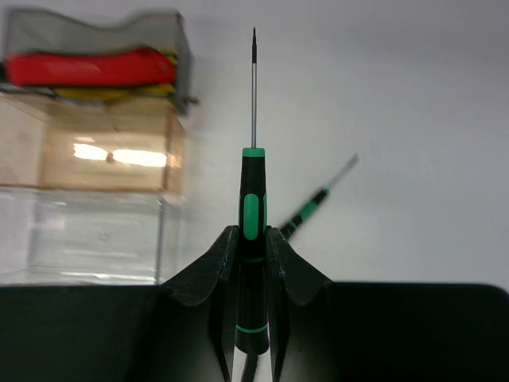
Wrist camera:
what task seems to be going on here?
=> sorting small tools into bins, it seems
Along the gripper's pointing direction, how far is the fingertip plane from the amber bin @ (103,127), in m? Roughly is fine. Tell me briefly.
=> Roughly 0.19m.
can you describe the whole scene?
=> a dark gripper at the bottom is holding a slim black and green screwdriver upright in the frame, over a plain whitish surface. another black and green tool lies out of focus behind it. on the left there's a column of bins, a greyish one with something red and yellow in it, an amber one and a clear one.
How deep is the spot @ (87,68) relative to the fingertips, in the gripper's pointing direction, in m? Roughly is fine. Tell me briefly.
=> Approx. 0.19m.
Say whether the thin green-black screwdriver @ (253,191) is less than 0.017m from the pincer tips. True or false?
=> false
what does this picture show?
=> a black gripper holds a thin green and black screwdriver above a pale surface, with a similar tool and some bins blurred behind it.
